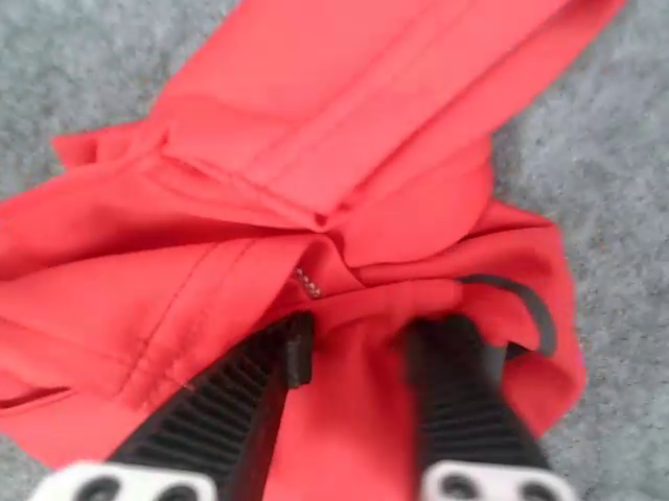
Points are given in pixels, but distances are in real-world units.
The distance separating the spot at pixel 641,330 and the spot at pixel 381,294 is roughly 9.3 cm.
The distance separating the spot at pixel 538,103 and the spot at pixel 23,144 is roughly 14.4 cm.
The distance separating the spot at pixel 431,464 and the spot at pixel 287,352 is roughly 4.9 cm.
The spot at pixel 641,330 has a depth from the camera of 15.7 cm.
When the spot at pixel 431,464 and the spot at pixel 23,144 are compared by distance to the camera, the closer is the spot at pixel 431,464.
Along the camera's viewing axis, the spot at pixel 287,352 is 11.8 cm out.
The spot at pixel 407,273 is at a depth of 13.3 cm.
